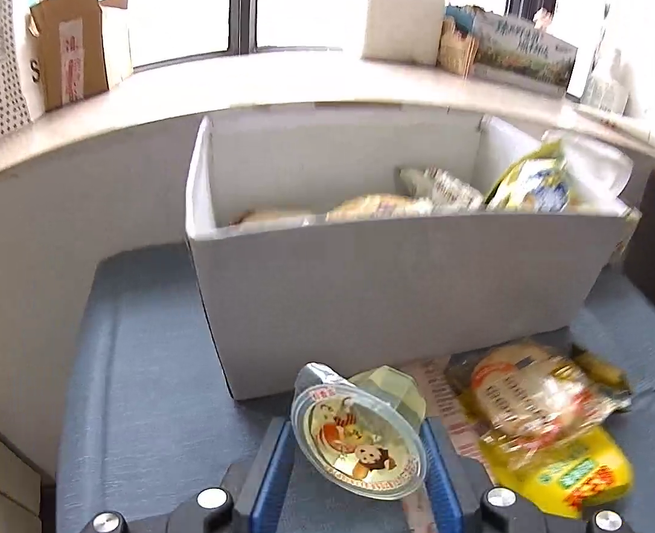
**Question:** Say which is nearer to the lens: the spot at pixel (395, 150) or the spot at pixel (500, 493). Tell me briefly.
**Answer:** It looks like the spot at pixel (500, 493) is nearer.

**Question:** Say which is nearer to the lens: the spot at pixel (326, 413) or the spot at pixel (523, 339). Tell me briefly.
**Answer:** It looks like the spot at pixel (326, 413) is nearer.

**Question:** Say which is nearer to the lens: the spot at pixel (472, 35) or the spot at pixel (185, 532). Tell me briefly.
**Answer:** It looks like the spot at pixel (185, 532) is nearer.

**Question:** How far away does the spot at pixel (451, 122) sit from the point where this was shot? Roughly is fine. Tell me briefly.
**Answer:** Close to 36 cm.

**Question:** Tell me how far it is between the spot at pixel (185, 532) and the spot at pixel (326, 413). Roughly is fine. Tell me briefly.
**Answer:** Best guess: 7 cm.

